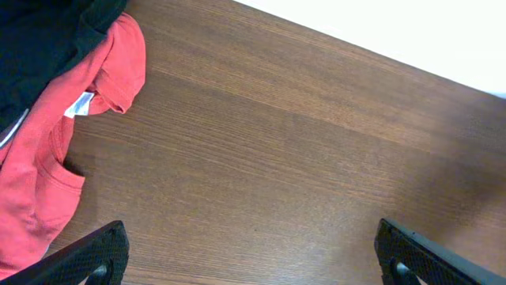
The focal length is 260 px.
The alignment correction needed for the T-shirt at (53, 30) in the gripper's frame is 22.3 centimetres to the left and 6.0 centimetres up.
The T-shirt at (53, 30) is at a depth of 28.3 centimetres.
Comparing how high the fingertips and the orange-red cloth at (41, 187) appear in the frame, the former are lower.
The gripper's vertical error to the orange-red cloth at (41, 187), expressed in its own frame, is 8.7 centimetres down.
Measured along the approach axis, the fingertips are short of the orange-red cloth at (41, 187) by 14.8 centimetres.
